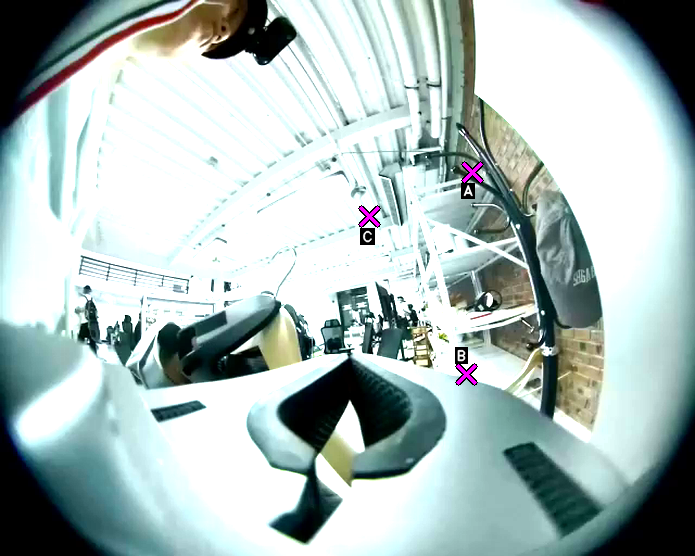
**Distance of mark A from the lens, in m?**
1.12 m

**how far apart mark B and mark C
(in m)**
2.78 m

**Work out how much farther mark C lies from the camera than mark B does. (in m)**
1.93 m

